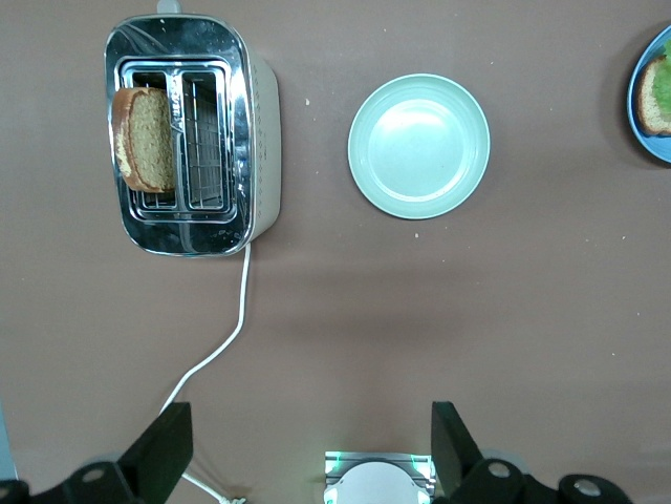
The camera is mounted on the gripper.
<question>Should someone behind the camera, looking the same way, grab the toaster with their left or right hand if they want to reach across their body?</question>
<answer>right</answer>
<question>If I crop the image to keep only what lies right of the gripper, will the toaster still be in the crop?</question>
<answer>no</answer>
